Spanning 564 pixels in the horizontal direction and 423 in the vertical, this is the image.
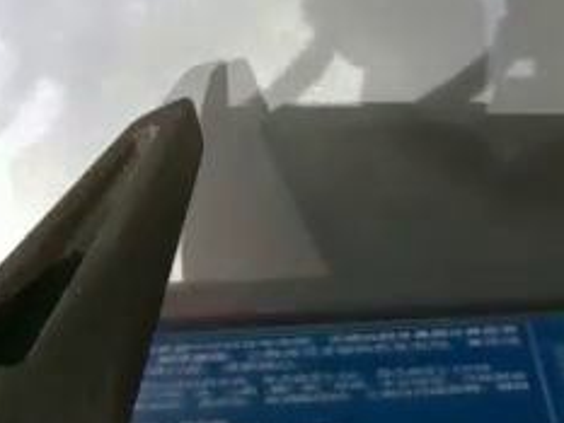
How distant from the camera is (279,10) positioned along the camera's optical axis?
0.15 metres

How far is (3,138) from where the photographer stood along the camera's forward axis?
166mm

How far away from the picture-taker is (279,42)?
0.15 m

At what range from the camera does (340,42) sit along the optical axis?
148mm

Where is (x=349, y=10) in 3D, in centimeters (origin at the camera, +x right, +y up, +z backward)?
(1.3, 3.7, -14.7)

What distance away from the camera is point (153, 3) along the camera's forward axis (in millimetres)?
156

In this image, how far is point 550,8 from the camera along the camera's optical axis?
139mm

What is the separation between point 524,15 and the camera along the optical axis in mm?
140

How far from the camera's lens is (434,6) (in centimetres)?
14.4

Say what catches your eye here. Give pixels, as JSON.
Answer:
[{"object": "blue toothpaste box", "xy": [526, 383]}]
